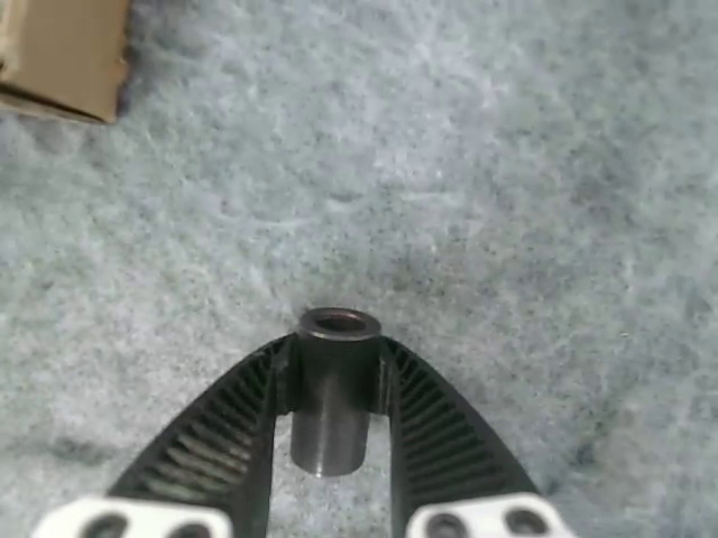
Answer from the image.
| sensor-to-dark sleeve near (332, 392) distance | 11.2 cm |
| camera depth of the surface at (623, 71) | 12.3 cm |
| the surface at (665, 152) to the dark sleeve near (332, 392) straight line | 10.0 cm |
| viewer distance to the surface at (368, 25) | 12.1 cm |
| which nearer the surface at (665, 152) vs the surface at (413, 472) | The surface at (413, 472) |
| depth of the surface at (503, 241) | 12.8 cm |
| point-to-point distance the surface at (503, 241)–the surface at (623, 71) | 5.0 cm |
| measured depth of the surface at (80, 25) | 9.9 cm |
